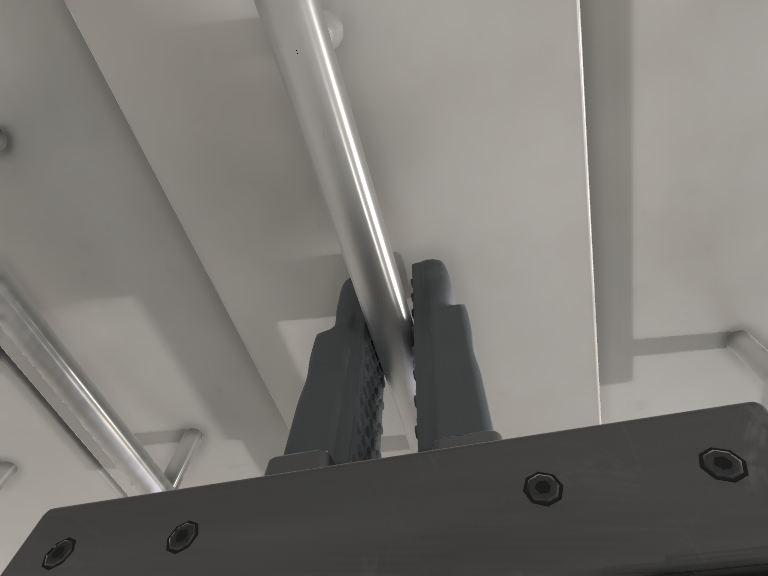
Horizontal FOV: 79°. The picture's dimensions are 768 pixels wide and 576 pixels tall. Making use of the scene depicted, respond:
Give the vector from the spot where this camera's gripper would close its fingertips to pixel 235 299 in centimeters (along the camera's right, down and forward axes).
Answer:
(-5.9, 0.3, 1.3)

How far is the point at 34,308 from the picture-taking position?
16.5cm

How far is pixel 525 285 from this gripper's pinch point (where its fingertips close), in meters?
0.045

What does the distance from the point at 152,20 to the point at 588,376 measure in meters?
0.185

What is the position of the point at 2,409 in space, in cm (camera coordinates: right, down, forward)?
(-20.0, 6.4, 24.3)

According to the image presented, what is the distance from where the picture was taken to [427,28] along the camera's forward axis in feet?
0.401

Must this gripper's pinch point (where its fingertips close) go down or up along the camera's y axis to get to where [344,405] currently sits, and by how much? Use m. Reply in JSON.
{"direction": "down", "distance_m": 0.024}

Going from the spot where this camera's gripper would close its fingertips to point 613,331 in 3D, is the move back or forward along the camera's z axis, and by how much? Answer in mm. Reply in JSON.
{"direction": "forward", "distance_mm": 51}

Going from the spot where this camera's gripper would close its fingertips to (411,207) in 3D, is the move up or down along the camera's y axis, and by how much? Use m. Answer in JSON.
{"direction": "up", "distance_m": 0.027}

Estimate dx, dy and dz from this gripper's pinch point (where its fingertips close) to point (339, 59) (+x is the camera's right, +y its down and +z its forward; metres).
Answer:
(-0.017, -0.064, -0.028)

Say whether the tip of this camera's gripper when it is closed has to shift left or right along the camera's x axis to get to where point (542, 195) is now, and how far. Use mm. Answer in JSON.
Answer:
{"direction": "right", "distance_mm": 44}

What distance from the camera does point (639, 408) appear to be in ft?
0.748

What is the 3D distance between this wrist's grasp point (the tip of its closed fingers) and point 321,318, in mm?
34

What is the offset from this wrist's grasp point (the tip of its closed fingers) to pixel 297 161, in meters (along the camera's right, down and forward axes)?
(-0.031, -0.040, -0.013)

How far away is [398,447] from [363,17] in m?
0.164

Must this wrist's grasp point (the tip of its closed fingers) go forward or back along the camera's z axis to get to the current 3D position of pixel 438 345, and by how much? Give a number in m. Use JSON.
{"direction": "back", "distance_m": 0.047}

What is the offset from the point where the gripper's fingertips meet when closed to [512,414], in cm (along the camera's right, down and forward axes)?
(4.8, 5.1, 3.7)

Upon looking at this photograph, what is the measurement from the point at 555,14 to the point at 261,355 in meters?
0.147

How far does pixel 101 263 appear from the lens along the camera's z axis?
0.196 metres

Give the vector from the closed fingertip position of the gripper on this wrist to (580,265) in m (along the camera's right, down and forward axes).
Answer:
(0.061, -0.009, 0.002)
